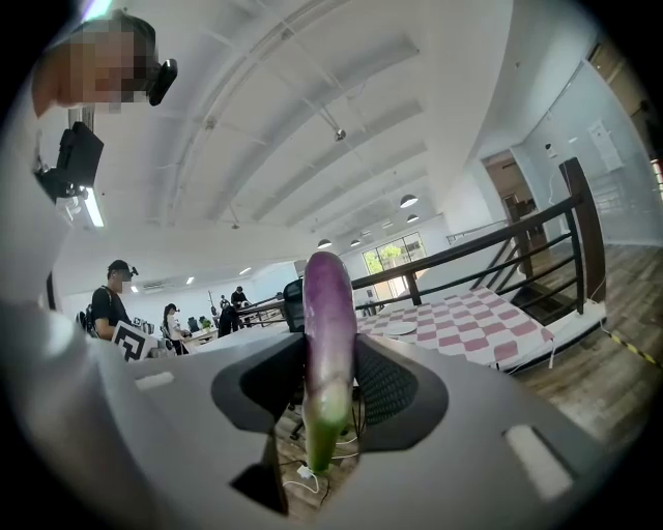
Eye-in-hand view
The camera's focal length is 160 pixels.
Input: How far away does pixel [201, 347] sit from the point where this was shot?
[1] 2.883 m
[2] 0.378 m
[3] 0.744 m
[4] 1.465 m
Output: 4
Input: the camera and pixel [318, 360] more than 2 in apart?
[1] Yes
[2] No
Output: 1
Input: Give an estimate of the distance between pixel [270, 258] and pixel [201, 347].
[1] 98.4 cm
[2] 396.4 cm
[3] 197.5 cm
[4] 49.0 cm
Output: 2
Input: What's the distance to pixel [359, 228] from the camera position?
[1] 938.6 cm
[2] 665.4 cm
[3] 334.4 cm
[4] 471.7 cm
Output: 2
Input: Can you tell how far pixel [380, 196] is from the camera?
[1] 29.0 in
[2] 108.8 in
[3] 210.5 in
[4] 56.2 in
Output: 3
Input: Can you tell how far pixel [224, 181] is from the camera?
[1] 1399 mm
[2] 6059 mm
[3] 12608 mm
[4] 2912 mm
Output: 4
